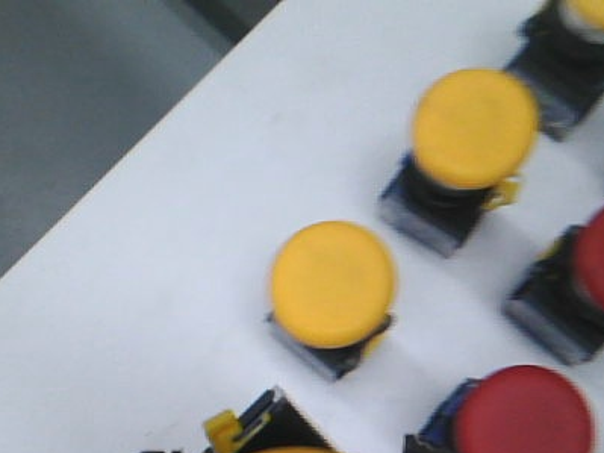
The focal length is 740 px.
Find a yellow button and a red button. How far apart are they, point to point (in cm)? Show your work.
Yellow button: pixel (333, 273), depth ≈ 21.6 cm
Red button: pixel (524, 424), depth ≈ 20.6 cm
Offset in the image plane ≈ 6.7 cm
Depth offset = 21.6 - 20.6 = 1.0 cm
Distance = √(offset in the image plane² + depth offset²) = √(6.7² + 1.0²) = 6.8 cm
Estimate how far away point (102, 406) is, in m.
0.286
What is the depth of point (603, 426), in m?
0.279
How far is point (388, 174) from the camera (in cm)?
30.2
